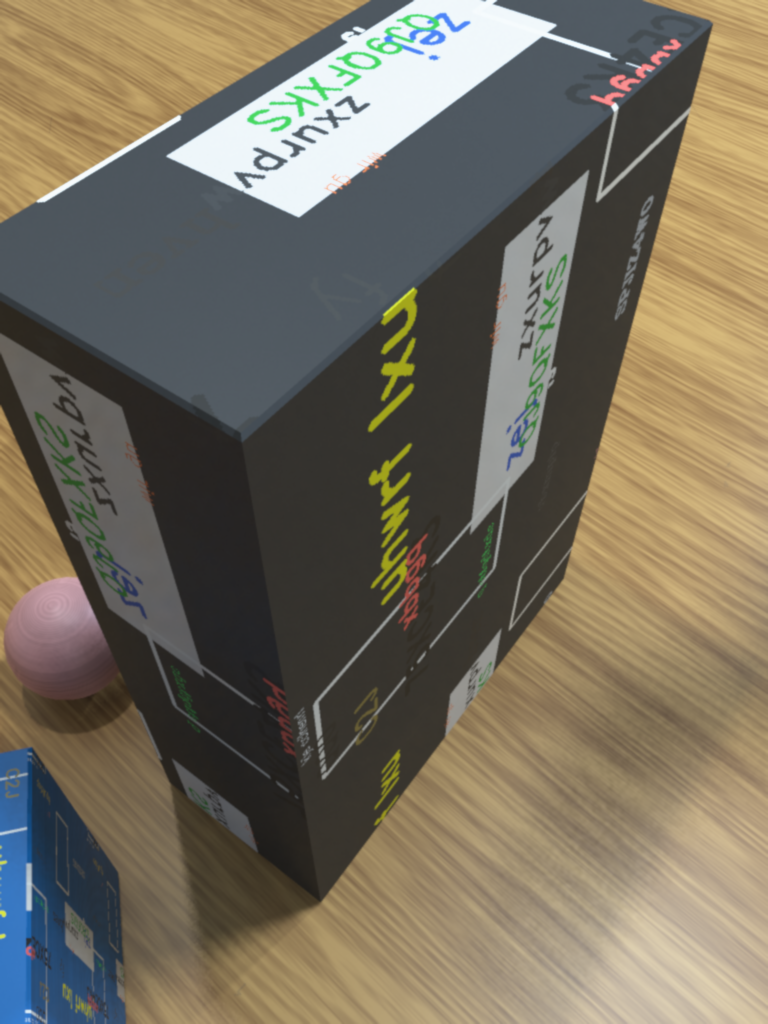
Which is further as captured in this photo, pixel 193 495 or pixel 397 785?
pixel 397 785

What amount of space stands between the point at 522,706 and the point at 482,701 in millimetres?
14

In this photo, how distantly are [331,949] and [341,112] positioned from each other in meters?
0.238

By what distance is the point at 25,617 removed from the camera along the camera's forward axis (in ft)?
1.037

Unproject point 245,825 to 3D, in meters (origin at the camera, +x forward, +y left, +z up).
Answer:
(0.292, 0.043, -0.097)

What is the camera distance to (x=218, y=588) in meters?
0.171

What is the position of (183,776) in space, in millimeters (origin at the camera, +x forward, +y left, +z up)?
(301, 64, -84)

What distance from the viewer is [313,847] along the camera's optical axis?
0.850 feet

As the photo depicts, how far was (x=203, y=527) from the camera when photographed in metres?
0.157

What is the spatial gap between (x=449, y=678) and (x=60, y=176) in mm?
410

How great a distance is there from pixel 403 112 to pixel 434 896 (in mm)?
232

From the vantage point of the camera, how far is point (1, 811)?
0.218 metres

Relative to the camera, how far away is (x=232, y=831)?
31.0 cm

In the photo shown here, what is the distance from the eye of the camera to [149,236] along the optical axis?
0.157 meters

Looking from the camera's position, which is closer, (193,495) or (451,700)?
(193,495)

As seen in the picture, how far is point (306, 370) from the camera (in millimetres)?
137

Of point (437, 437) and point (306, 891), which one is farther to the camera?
point (306, 891)
